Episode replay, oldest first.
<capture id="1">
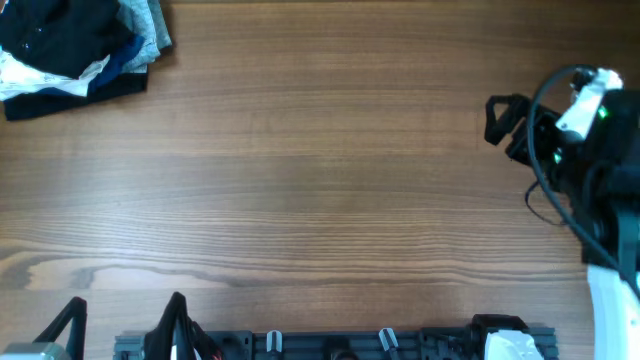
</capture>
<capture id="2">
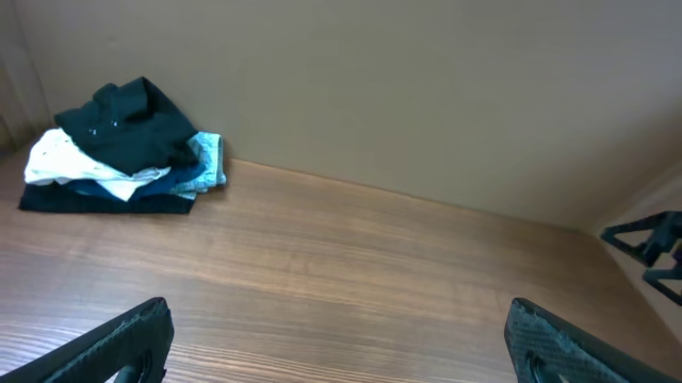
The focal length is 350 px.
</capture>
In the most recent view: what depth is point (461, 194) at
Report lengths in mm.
Measured from the camera, point (461, 194) is 976 millimeters away.

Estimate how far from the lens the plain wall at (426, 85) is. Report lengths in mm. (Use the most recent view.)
The plain wall at (426, 85) lies at roughly 752 millimeters from the camera.

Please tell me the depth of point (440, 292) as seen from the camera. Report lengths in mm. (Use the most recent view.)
The distance from the camera to point (440, 292) is 752 millimeters.

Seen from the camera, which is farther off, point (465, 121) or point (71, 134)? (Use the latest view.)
Of the pair point (465, 121) and point (71, 134), the one farther out is point (465, 121).

